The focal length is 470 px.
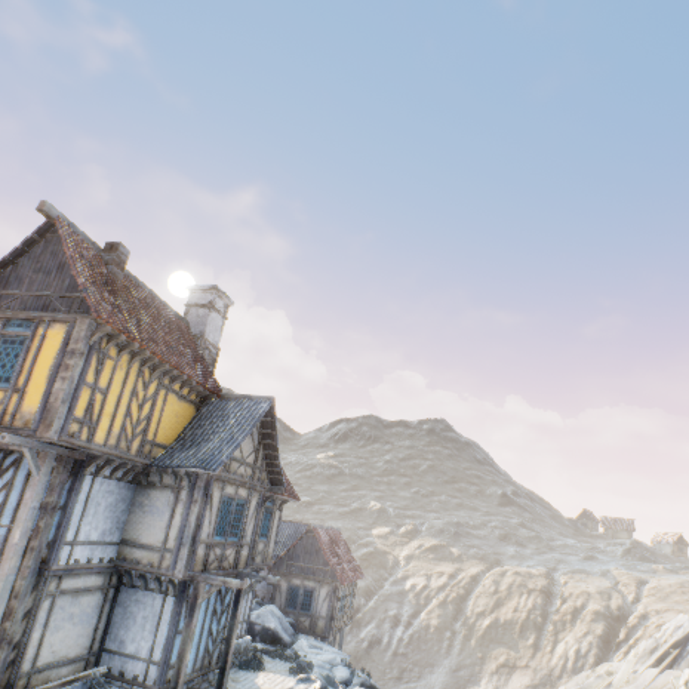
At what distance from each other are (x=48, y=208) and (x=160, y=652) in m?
12.6

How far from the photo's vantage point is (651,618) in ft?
155

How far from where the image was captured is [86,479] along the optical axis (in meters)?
12.8

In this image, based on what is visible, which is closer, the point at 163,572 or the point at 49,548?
the point at 49,548

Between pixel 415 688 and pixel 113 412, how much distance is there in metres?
43.4

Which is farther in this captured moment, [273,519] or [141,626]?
[273,519]

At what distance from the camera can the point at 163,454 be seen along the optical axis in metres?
14.9

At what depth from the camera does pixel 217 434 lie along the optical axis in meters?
15.6

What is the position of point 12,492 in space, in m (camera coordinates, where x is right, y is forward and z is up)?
(-8.83, 12.75, -4.03)

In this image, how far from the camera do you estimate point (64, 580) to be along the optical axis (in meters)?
12.1

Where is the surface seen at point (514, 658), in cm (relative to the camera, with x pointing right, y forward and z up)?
(1717, 4452, -3180)

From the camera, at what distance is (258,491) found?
17261 mm

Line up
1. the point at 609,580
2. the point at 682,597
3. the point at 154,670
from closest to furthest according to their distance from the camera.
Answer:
the point at 154,670
the point at 682,597
the point at 609,580

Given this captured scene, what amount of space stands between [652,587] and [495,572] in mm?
19229

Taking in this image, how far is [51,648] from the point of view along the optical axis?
38.6 ft

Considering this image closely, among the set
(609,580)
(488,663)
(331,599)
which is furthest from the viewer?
(609,580)

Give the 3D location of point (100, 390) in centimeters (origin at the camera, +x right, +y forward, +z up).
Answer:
(-624, 1237, -126)

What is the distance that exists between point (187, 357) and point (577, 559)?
3144 inches

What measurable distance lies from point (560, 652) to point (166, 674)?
4622cm

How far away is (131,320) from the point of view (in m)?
13.8

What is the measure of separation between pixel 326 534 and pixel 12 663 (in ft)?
70.1

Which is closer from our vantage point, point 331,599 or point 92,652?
point 92,652

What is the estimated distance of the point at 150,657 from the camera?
13.0 metres
